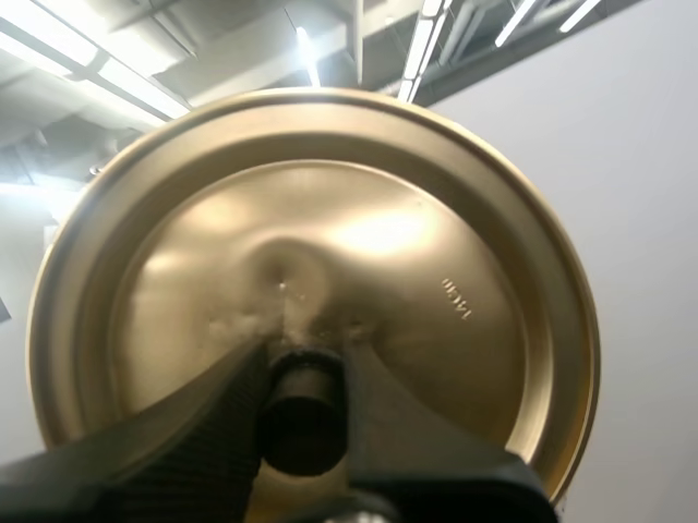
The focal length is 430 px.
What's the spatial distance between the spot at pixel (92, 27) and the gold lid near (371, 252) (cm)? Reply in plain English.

Estimated: 222.5 cm.

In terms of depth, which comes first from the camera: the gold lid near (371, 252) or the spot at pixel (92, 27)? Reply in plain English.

The gold lid near (371, 252).

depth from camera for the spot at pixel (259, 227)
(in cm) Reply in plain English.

About 13.1 cm from the camera.

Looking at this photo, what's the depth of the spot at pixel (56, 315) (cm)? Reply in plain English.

That's 12.5 cm.

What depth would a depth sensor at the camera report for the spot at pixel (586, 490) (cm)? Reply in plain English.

Roughly 50.2 cm from the viewpoint.

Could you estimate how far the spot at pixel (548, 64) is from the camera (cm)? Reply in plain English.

Estimated at 46.0 cm.

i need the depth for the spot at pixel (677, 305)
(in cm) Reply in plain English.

Close to 47.7 cm.

